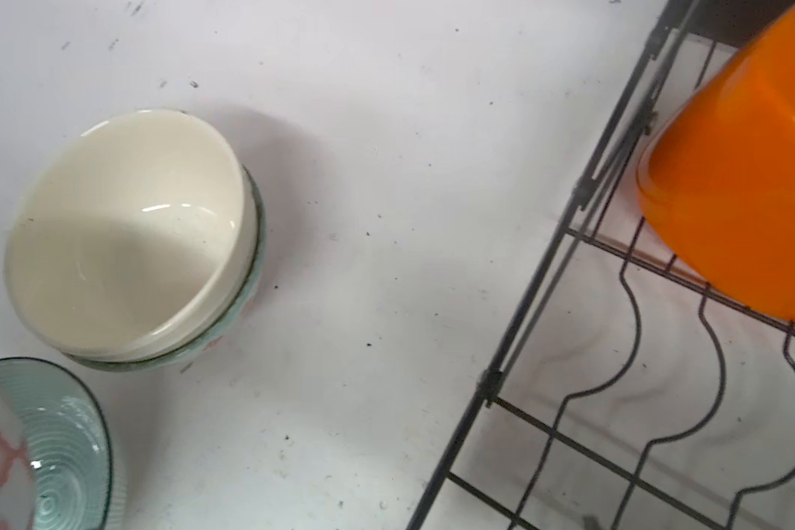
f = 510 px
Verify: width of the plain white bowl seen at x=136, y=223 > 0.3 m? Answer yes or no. no
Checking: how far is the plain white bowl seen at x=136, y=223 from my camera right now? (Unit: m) 0.276 m
